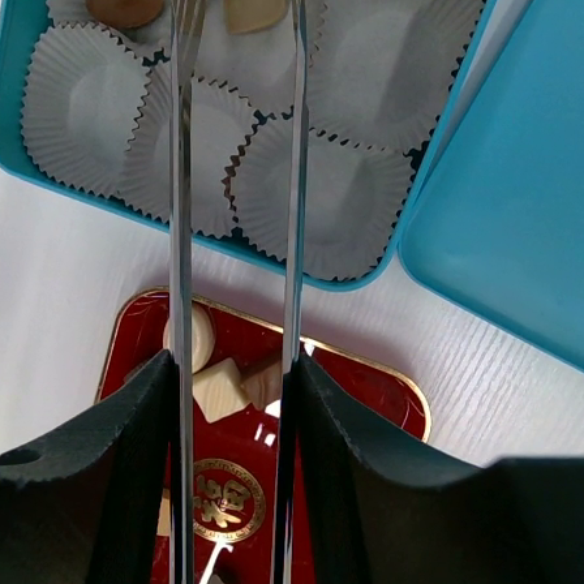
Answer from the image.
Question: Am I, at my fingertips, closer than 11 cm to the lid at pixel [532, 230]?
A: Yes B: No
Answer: B

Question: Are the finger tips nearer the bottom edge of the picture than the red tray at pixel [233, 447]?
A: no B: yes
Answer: A

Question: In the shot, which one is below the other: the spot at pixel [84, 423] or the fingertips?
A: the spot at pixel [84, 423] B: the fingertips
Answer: A

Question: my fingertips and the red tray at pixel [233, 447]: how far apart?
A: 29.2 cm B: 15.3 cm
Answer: B

